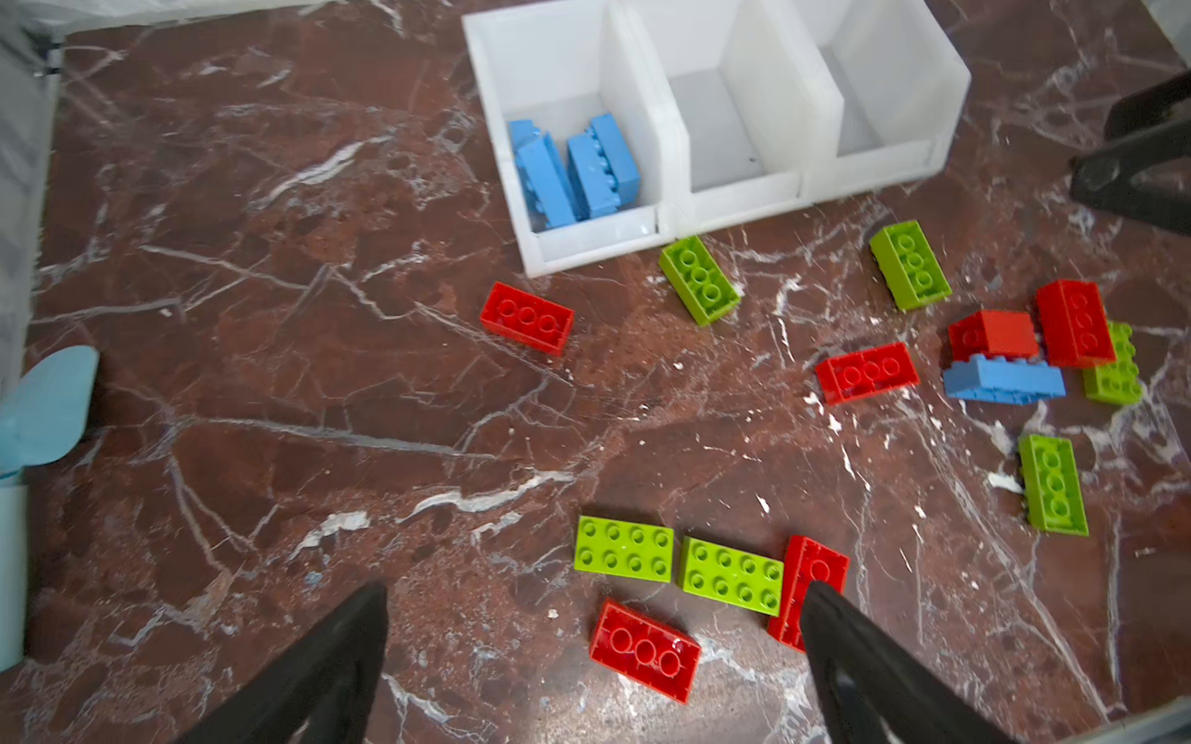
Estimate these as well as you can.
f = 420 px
Which vertical line of a 3x3 composition grid lies closer to the blue lego at (x=994, y=380): left or right?
Answer: right
In 'from the camera, the blue lego at (x=994, y=380) is on the ___ of the red cube lego at (x=812, y=562)', which option is incorrect, right or left?
Answer: left
Suppose the planner flips the frame vertically. Which side, right or left, holds the green lego at (x=915, y=280)?
Answer: right
Suppose the wrist-camera picture is spun 180 degrees. Of the red cube lego at (x=812, y=562) or the green lego at (x=915, y=280), which ends up closer to the image's top?
Answer: the red cube lego
